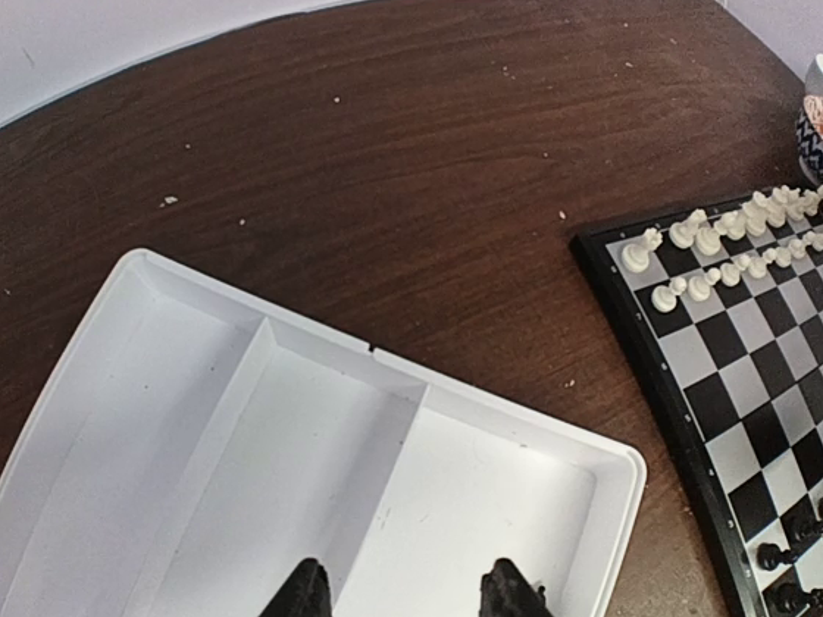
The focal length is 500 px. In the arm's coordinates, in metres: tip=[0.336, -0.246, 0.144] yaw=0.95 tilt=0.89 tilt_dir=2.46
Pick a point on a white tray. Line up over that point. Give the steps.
White tray: at (213, 439)
Going straight down, the gripper lands at: (386, 567)
Error right in the picture ≈ -0.085 m
Error up in the picture ≈ 0.056 m
Picture right, in the arm's axes = (cos(yaw), sin(yaw)) = (cos(0.95), sin(0.95)) = (0.582, 0.813)
Picture up, in the arm's axes = (-sin(yaw), cos(yaw)) = (-0.813, 0.582)
Move = error right · picture right + error up · picture up = -0.085 · (0.582, 0.813) + 0.056 · (-0.813, 0.582) = (-0.095, -0.037) m
New position = tip + move = (0.336, -0.246) + (-0.095, -0.037) = (0.241, -0.283) m
Distance to move = √((-0.095)² + (-0.037)²) = 0.102 m
Lined up before moving (within 0.02 m)? 0.102 ≥ 0.02, so no
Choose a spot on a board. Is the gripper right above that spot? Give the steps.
Board: at (745, 370)
Going straight down, the gripper lands at: (386, 567)
Error right in the picture ≈ 0.214 m
Error up in the picture ≈ 0.093 m
Picture right, in the arm's axes = (cos(yaw), sin(yaw)) = (cos(0.95), sin(0.95)) = (0.582, 0.813)
Picture up, in the arm's axes = (-sin(yaw), cos(yaw)) = (-0.813, 0.582)
Move = error right · picture right + error up · picture up = 0.214 · (0.582, 0.813) + 0.093 · (-0.813, 0.582) = (0.049, 0.228) m
New position = tip + move = (0.336, -0.246) + (0.049, 0.228) = (0.385, -0.018) m
Distance to move = √(0.049² + 0.228²) = 0.233 m
Lined up (within 0.02 m)? 0.233 ≥ 0.02, so no
